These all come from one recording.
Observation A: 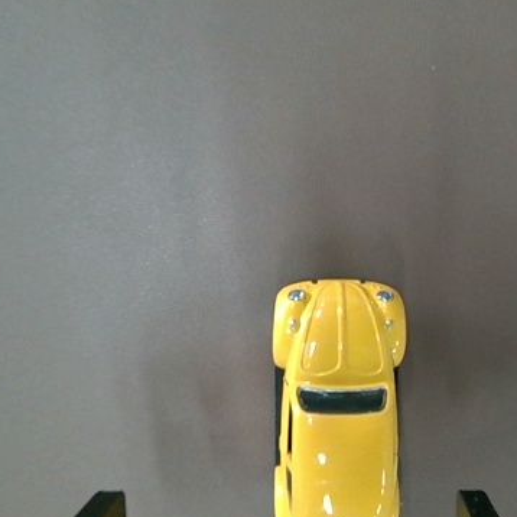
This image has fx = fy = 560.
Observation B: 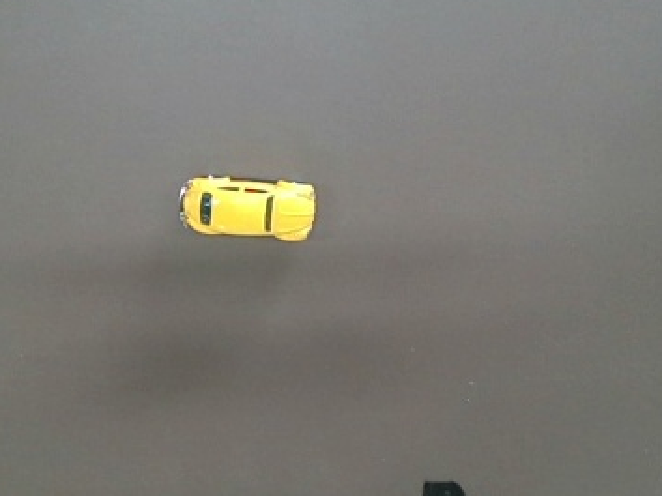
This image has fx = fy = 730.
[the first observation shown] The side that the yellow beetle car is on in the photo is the right.
